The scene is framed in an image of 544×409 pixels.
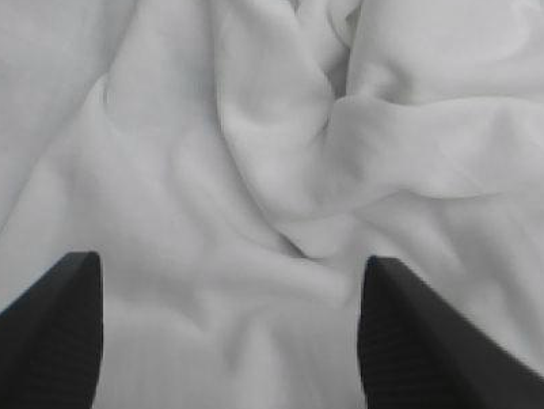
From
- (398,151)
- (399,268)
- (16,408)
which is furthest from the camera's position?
(398,151)

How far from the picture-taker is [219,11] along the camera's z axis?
0.198 meters

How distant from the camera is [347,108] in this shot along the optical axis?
0.635 ft

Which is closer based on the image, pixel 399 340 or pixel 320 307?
pixel 399 340

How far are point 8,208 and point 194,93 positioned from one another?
70 millimetres

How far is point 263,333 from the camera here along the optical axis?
209 millimetres

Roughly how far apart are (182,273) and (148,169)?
0.034m

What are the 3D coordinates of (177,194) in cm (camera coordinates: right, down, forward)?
(-3.0, -0.3, 21.0)

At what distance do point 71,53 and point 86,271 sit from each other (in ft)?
0.390

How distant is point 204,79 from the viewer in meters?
0.211

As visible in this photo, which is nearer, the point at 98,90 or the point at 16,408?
the point at 16,408

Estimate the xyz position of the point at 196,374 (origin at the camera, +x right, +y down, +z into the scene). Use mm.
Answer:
(-23, 50, 207)

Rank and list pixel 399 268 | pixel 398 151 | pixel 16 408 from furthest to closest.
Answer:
pixel 398 151 → pixel 399 268 → pixel 16 408

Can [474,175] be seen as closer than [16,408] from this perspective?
No

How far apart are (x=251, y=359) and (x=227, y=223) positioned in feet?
0.132

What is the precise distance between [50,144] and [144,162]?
0.031m

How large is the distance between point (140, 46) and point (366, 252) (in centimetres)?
9.5

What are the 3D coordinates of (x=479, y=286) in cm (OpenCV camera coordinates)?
(5.8, 2.2, 19.7)

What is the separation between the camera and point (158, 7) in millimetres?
208

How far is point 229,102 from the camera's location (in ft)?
0.661

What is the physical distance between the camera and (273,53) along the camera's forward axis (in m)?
0.197

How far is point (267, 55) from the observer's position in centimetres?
19.7

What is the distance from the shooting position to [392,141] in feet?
0.624
